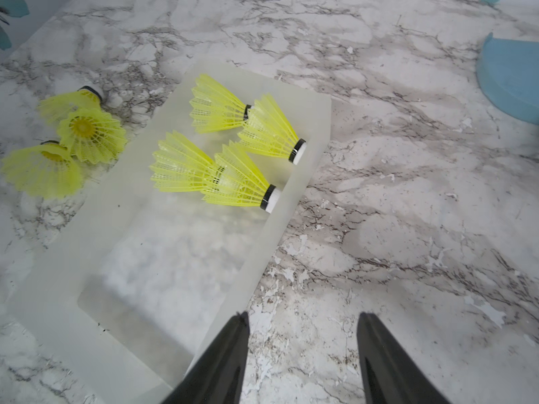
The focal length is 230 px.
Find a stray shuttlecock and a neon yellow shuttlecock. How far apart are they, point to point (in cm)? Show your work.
Stray shuttlecock: pixel (182, 166), depth ≈ 21.8 cm
Neon yellow shuttlecock: pixel (42, 170), depth ≈ 27.0 cm
Offset in the image plane ≈ 19.4 cm
Depth offset = 27.0 - 21.8 = 5.2 cm
Distance = sqrt(offset in the image plane^2 + depth offset^2) = sqrt(19.4^2 + 5.2^2) = 20.1 cm
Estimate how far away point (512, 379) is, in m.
0.176
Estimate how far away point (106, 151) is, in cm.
29.0
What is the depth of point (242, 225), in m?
0.245
